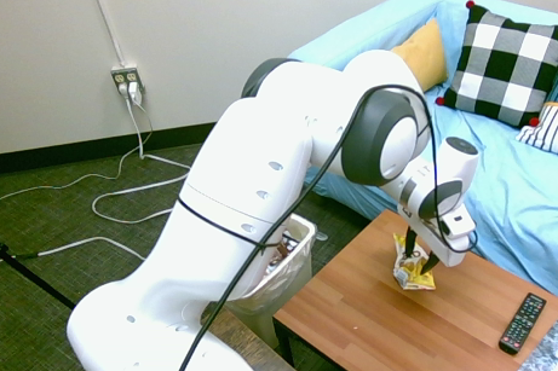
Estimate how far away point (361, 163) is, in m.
0.481
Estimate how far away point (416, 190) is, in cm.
85.8
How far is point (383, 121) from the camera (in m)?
0.469
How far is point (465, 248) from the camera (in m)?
0.987
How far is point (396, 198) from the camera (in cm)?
90.1
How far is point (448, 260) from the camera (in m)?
0.994
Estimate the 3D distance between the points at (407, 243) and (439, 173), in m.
0.301
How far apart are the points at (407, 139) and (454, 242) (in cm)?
52.3
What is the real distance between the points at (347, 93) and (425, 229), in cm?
59.3
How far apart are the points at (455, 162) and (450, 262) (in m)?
0.228
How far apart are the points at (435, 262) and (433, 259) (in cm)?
1.0
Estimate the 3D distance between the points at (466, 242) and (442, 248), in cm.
5.3
